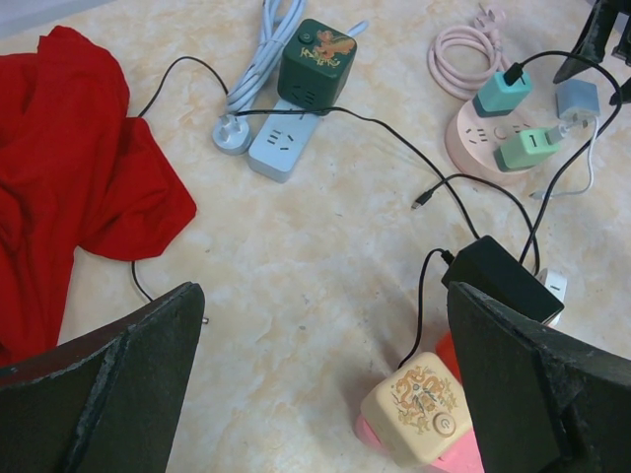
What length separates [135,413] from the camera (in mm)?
97

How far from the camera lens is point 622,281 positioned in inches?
17.57

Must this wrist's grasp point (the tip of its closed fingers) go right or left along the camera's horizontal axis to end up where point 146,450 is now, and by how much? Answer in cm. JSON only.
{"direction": "left", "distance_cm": 4.4}

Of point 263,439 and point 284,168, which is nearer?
point 263,439

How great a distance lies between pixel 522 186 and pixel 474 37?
20.5cm

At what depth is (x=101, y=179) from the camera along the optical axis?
36.2 cm

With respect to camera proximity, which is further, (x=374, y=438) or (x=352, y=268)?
(x=352, y=268)

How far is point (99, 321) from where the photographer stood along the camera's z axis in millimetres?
351

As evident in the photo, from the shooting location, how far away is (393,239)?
1.380 ft

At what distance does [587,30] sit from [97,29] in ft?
1.663

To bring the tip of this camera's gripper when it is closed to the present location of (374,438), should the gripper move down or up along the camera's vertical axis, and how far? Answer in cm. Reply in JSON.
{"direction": "down", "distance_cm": 13.4}

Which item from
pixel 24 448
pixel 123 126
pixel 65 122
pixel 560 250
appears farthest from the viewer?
pixel 560 250

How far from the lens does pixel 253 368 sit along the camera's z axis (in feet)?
1.174

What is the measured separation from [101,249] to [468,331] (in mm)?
324

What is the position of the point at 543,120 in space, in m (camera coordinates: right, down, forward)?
(0.279, -0.141, 0.510)

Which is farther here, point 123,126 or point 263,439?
point 123,126

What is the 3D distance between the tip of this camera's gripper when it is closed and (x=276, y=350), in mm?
233

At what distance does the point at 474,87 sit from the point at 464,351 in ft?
1.495

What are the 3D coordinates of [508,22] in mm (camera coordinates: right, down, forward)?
(260, -289, 564)

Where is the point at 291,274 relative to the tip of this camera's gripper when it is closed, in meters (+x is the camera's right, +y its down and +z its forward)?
(-0.025, 0.015, 0.242)

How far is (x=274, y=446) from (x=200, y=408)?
67 millimetres

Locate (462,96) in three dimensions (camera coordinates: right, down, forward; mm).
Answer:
(174, -166, 498)

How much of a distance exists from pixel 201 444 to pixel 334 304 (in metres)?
0.157

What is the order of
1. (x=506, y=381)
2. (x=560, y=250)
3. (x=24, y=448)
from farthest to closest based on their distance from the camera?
(x=560, y=250)
(x=506, y=381)
(x=24, y=448)

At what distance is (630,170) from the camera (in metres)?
0.504

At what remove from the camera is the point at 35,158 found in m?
0.333

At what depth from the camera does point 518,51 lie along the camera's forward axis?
1.790 feet
